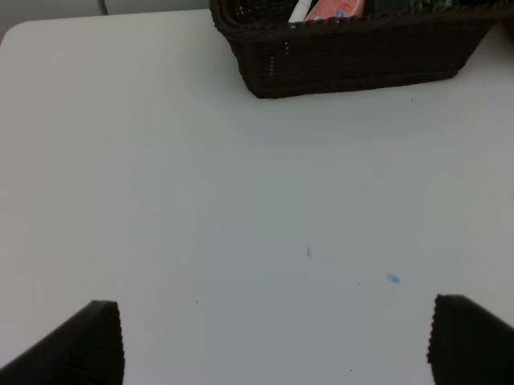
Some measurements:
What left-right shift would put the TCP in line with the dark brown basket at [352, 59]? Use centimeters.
right by 9.3 centimeters
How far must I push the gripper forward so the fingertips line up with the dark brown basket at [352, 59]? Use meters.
roughly 0.413 meters
